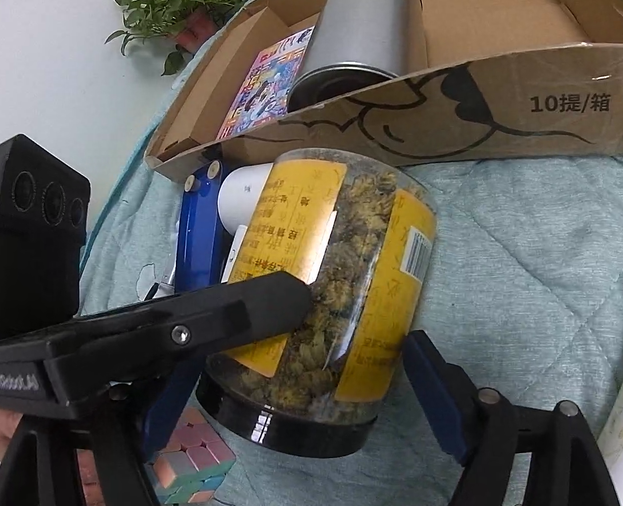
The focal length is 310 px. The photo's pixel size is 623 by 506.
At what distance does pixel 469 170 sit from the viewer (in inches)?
6.23

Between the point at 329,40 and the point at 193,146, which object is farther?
the point at 193,146

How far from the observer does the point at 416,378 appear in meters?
0.09

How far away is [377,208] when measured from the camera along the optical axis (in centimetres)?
10.7

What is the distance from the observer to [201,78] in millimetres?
334

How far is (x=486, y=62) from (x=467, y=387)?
0.12m

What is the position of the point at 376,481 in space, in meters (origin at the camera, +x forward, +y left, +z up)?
(0.119, -0.033, -0.114)

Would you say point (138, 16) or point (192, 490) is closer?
point (192, 490)

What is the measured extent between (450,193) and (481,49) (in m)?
0.13

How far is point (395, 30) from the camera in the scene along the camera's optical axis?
0.14 meters

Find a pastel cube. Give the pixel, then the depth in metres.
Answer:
(192, 467), 0.142 metres

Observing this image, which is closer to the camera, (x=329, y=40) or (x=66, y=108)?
(x=329, y=40)

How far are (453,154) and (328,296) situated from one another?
120mm

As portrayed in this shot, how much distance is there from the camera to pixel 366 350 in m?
0.10

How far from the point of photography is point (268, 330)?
0.293ft

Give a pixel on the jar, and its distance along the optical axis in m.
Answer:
(331, 302), 0.100 m

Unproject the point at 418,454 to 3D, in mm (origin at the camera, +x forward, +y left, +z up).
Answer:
(115, -51, -95)

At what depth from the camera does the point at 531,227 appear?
0.410ft
